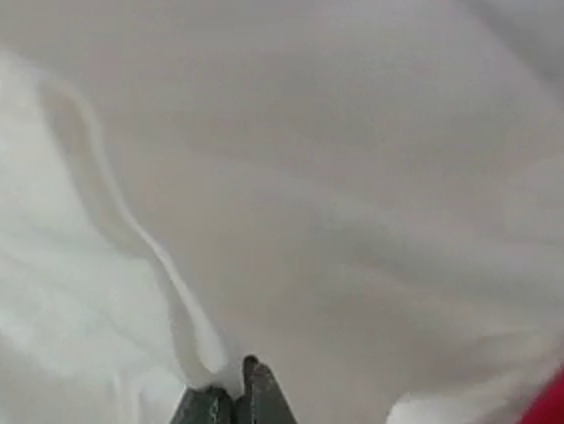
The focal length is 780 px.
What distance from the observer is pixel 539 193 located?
188mm

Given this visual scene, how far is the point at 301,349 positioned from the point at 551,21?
0.107m

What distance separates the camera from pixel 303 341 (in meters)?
0.221

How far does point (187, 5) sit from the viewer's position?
0.173 metres

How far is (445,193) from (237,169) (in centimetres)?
5.1

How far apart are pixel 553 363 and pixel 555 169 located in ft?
0.245

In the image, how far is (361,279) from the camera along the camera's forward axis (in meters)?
0.208

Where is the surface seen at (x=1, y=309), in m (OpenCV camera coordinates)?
(-0.083, 0.029, 0.227)

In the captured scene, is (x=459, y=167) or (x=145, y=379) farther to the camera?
(x=145, y=379)

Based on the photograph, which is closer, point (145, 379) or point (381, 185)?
point (381, 185)

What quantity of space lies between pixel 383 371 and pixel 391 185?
0.068m

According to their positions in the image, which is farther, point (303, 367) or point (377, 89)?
point (303, 367)

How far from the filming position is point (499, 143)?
0.188 meters

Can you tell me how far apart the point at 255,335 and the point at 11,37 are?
0.098 metres

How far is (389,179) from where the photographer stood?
0.193 metres

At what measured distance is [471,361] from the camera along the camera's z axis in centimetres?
23.1

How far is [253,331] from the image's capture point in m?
0.213

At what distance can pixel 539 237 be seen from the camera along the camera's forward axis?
0.186 m

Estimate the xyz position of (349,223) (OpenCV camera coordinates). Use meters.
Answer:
(0.016, 0.003, 0.195)

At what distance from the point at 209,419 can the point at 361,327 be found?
4.55 inches

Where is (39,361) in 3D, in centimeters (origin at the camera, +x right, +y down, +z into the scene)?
(-7.5, 4.6, 23.7)
